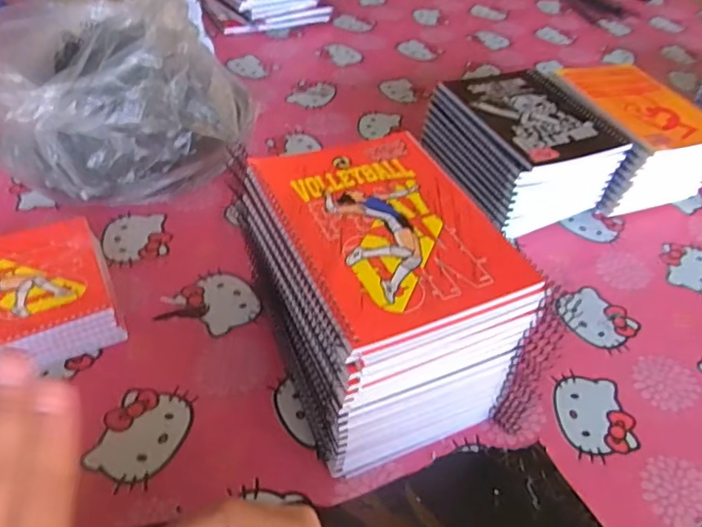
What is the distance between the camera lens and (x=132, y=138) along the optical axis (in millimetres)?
619

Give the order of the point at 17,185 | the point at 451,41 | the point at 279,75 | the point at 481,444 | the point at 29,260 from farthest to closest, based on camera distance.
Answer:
the point at 451,41
the point at 279,75
the point at 17,185
the point at 29,260
the point at 481,444

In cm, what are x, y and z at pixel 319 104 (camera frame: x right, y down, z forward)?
(-4.9, -25.6, 89.5)

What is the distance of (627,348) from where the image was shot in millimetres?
573

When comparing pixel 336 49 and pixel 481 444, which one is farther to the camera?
pixel 336 49

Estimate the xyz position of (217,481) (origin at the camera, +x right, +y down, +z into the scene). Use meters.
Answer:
(-0.109, 0.178, 0.456)

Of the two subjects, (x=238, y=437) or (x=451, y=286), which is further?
(x=238, y=437)

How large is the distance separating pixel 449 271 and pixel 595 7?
125.5 centimetres

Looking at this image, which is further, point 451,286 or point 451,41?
point 451,41

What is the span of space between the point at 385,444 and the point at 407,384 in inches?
2.96

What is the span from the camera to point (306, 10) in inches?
43.54

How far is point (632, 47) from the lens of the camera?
3.770ft

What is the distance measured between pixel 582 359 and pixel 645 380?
6.7 centimetres

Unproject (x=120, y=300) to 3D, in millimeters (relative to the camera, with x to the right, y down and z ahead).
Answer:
(-238, 39, 583)

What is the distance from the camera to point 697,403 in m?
0.532

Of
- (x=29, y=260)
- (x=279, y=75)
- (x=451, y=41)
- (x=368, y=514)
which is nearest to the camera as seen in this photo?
(x=368, y=514)

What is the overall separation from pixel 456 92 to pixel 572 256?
10.04 inches

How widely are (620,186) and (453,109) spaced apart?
0.230 metres

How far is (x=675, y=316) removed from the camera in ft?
1.990

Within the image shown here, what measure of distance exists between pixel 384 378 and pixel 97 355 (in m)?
0.311

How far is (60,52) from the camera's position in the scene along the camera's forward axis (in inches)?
26.36

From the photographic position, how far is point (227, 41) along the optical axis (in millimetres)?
1023

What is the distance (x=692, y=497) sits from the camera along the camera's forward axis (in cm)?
46.6
